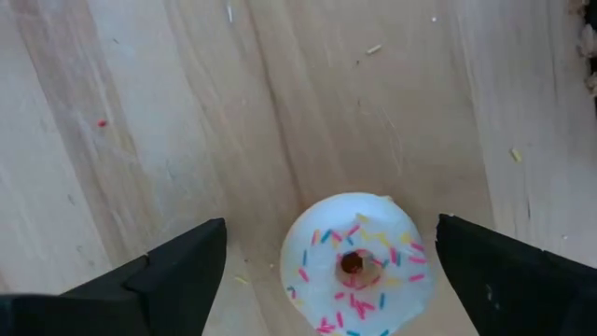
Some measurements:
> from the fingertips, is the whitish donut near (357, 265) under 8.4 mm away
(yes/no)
no
